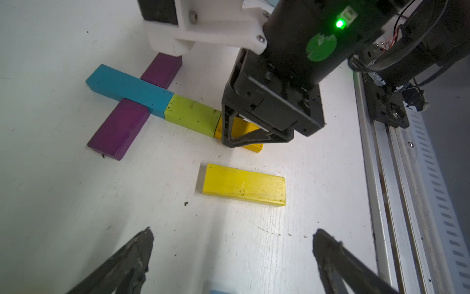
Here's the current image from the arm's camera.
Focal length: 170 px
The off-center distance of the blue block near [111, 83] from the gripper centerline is 0.137 meters left.
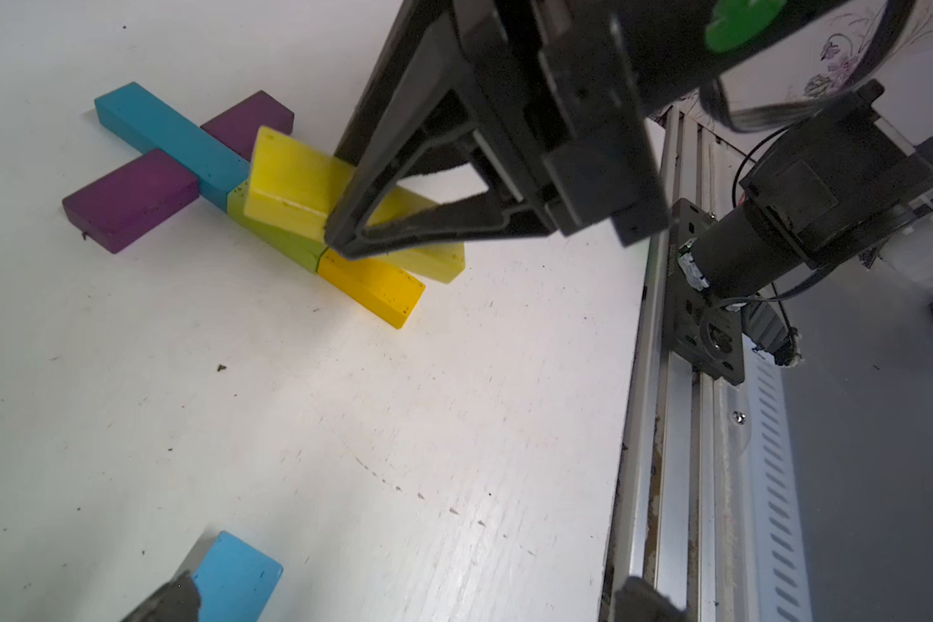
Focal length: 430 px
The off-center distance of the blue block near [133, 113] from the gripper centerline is 0.156 meters left.
